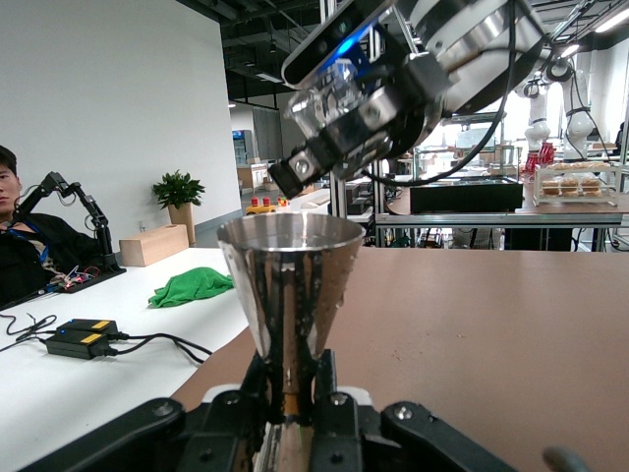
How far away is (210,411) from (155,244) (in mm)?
1286

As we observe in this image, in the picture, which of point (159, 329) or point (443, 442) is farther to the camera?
point (159, 329)

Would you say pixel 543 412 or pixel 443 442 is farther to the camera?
pixel 543 412

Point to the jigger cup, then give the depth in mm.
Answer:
(290, 285), 107 mm

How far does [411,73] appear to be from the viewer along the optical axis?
0.891 feet

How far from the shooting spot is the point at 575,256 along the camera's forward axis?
102.0 centimetres

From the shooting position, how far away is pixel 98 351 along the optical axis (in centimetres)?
67.7

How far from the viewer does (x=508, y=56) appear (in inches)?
11.74

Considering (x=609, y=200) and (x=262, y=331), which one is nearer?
(x=262, y=331)

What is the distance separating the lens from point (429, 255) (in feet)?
3.681

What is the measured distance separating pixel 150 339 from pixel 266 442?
680 millimetres

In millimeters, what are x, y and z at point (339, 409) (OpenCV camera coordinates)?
(7, 52, 117)

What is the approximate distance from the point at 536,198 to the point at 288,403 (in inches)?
79.76

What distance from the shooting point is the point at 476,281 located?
89.6 centimetres

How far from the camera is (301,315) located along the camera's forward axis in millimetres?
113

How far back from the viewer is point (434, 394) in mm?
510

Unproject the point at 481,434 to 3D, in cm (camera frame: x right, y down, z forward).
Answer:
(18.8, 22.3, 43.5)

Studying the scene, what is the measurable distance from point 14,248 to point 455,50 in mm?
1543
